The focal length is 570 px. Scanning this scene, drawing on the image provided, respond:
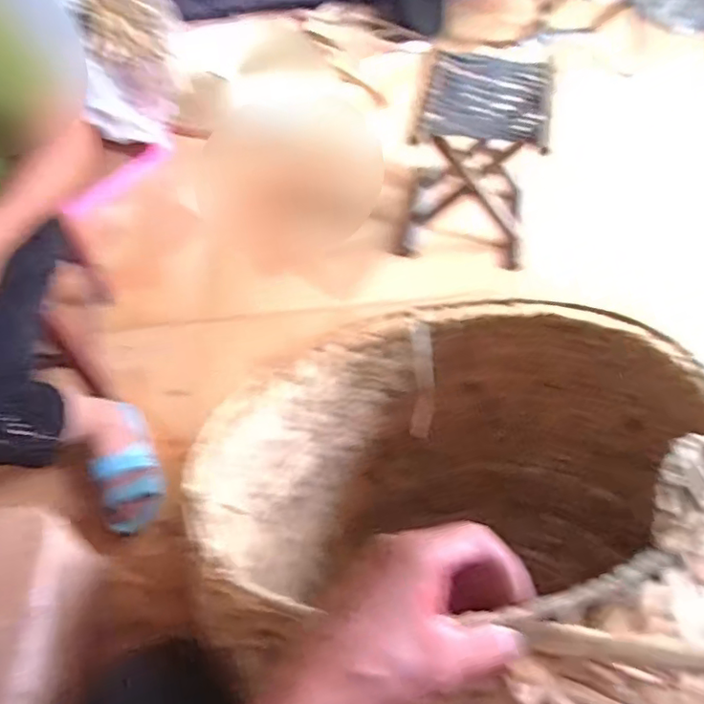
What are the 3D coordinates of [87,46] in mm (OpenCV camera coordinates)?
(-514, -594, 1115)

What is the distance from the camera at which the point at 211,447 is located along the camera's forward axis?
1.966 ft

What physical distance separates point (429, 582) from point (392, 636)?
3.7 centimetres

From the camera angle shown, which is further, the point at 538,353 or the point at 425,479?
the point at 425,479

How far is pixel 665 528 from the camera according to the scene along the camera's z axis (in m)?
0.352

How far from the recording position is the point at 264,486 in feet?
2.412

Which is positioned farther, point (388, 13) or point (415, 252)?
point (388, 13)

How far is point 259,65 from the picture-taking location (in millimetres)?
1721

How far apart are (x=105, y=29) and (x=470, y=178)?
81.5cm

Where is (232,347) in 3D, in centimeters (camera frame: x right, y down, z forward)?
(-24.8, -0.9, 119.2)

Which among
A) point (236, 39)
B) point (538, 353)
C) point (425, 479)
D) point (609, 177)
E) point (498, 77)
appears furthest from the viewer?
point (609, 177)

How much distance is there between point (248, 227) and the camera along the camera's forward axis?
132.0 cm

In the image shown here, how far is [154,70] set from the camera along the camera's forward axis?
4.251 ft

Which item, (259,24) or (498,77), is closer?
(498,77)

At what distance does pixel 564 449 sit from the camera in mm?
801

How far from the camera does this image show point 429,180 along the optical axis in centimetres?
137.5

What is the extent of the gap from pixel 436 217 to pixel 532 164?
2.869 feet

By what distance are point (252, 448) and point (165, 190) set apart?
0.904 meters

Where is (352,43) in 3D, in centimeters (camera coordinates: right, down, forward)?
(0.1, -94.4, 175.4)

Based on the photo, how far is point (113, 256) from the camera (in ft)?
4.280

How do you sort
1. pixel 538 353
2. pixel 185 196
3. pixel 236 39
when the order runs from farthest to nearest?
1. pixel 236 39
2. pixel 185 196
3. pixel 538 353

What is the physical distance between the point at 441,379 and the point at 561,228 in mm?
1410

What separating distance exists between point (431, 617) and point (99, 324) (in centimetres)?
100.6
